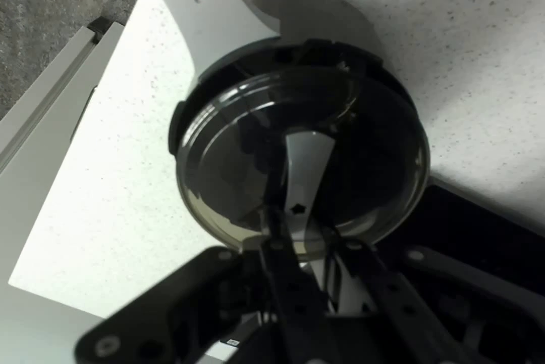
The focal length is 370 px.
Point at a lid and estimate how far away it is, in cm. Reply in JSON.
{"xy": [310, 130], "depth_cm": 14.0}
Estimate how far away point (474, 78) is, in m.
0.22
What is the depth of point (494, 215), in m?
0.29
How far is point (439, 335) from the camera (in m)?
0.08
